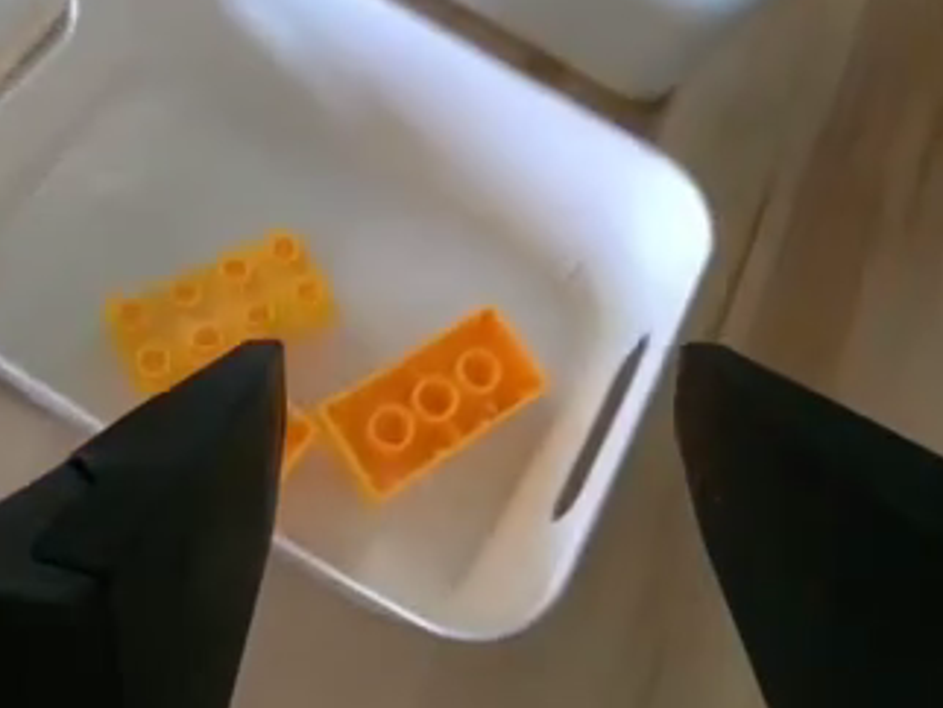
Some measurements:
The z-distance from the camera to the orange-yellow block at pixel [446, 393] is 27.7 centimeters.
